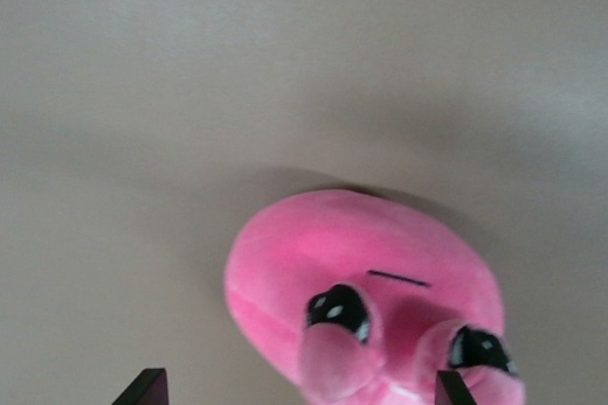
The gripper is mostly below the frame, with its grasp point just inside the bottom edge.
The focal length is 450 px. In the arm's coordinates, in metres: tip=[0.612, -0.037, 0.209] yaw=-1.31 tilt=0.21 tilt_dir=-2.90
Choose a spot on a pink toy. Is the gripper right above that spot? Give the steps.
Pink toy: at (356, 293)
Going straight down, the gripper lands at: (306, 340)
Gap right in the image ≈ 0.023 m
Gap up in the image ≈ 0.012 m
Image right, in the arm's axes = (cos(yaw), sin(yaw)) = (cos(-1.31), sin(-1.31)) = (0.258, -0.966)
Image up, in the arm's axes = (-sin(yaw), cos(yaw)) = (0.966, 0.258)
Move = gap right × image right + gap up × image up = 0.023 × (0.258, -0.966) + 0.012 × (0.966, 0.258) = (0.018, -0.019) m
Target = tip + move = (0.612, -0.037) + (0.018, -0.019) = (0.630, -0.056) m
Distance to move = √(0.018² + (-0.019)²) = 0.026 m
Lined up (within 0.02 m)? 0.026 ≥ 0.02, so no
